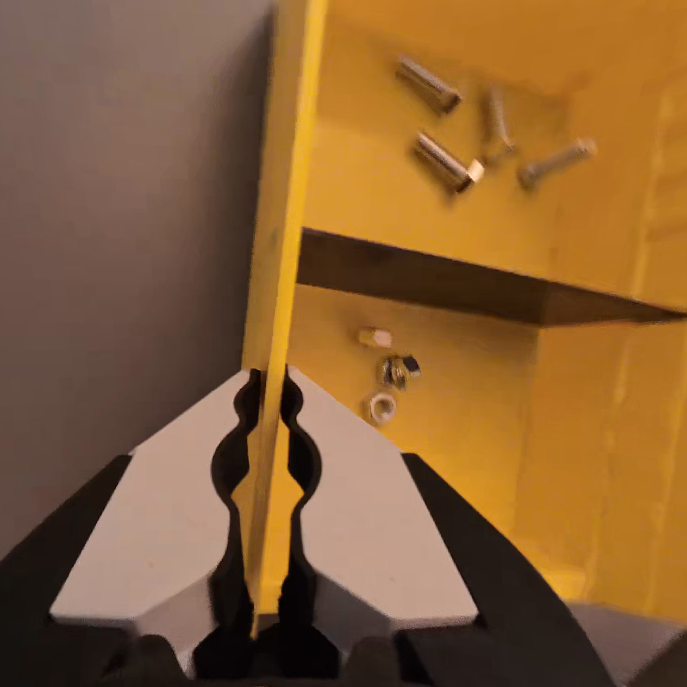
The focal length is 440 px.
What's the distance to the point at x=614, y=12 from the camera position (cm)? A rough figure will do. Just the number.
25

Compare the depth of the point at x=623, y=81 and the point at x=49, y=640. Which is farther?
point at x=623, y=81

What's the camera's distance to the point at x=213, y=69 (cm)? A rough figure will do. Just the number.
22

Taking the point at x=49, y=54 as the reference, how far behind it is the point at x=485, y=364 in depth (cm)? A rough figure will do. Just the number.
8

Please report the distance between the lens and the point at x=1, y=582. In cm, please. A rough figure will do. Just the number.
6

